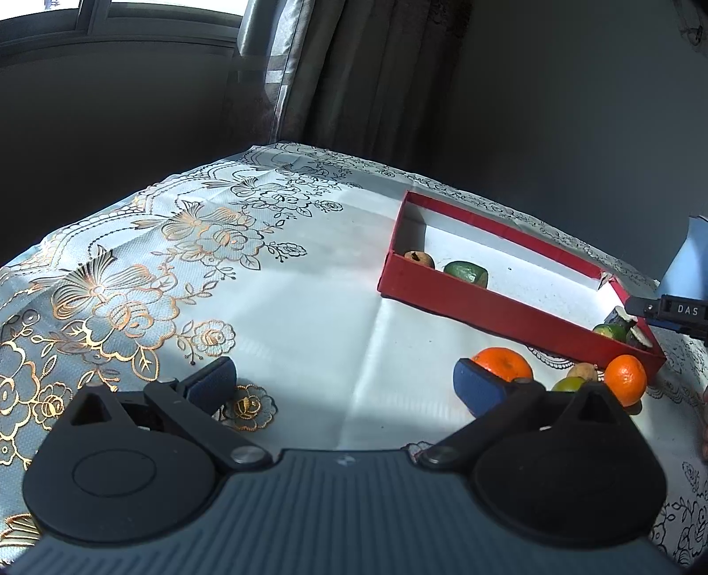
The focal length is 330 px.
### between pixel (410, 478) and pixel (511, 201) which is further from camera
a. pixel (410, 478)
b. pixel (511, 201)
b. pixel (511, 201)

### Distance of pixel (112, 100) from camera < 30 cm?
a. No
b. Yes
a. No

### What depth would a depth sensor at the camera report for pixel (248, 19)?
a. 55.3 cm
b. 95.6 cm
a. 55.3 cm

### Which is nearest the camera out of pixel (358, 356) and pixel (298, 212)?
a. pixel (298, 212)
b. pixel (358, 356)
b. pixel (358, 356)

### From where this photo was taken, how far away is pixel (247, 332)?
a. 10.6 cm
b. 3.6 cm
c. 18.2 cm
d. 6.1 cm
c. 18.2 cm

